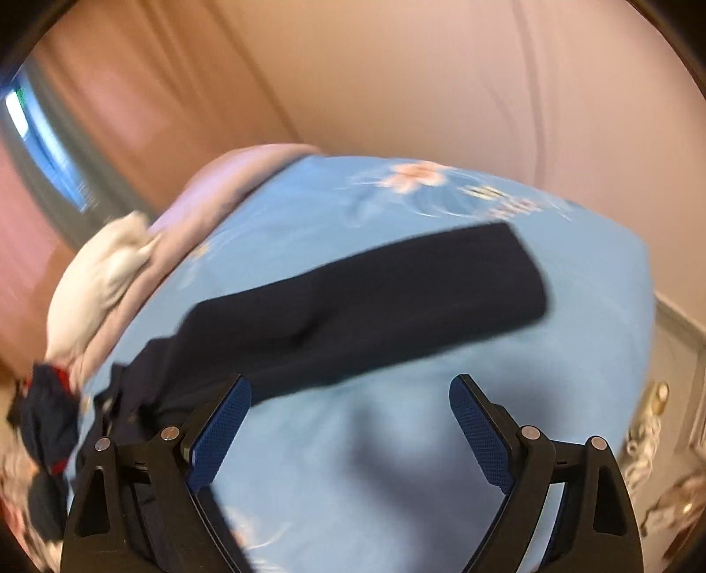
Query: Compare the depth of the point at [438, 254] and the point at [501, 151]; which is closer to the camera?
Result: point at [438, 254]
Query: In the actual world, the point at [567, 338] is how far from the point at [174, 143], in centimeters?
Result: 155.1
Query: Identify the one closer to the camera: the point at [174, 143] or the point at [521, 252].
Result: point at [521, 252]
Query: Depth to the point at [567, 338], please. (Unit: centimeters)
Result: 17.4
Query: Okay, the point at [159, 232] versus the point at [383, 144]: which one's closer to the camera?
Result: point at [159, 232]
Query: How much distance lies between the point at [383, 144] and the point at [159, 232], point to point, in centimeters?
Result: 85.5
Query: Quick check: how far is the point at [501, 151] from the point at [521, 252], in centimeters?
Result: 55.8
